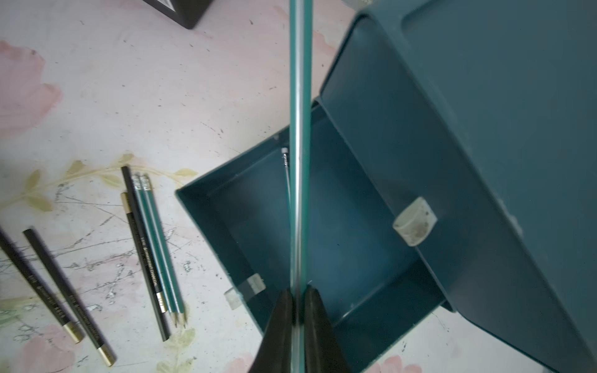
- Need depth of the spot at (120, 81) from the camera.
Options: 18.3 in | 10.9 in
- 10.9 in
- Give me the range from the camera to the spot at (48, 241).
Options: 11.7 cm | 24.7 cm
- 24.7 cm
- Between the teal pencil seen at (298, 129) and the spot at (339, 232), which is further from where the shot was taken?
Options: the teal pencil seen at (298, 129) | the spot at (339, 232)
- the spot at (339, 232)
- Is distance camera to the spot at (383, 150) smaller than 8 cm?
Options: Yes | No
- No
